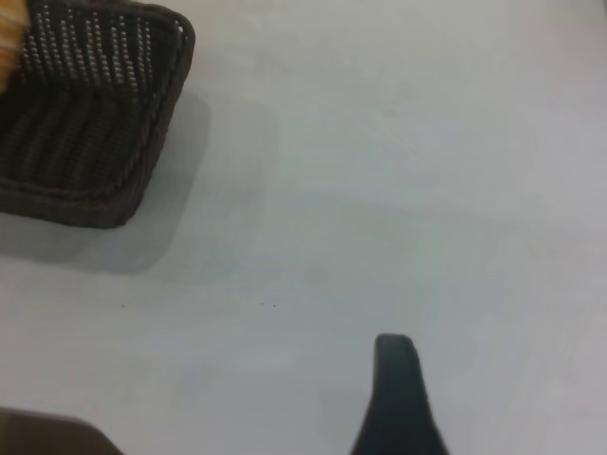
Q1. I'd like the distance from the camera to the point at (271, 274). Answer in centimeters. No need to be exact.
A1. 47 cm.

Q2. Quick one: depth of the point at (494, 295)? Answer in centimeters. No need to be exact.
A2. 47 cm.

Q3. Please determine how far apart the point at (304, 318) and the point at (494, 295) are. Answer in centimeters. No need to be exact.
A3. 16 cm.

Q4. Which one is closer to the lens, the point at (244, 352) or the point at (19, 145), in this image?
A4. The point at (244, 352).

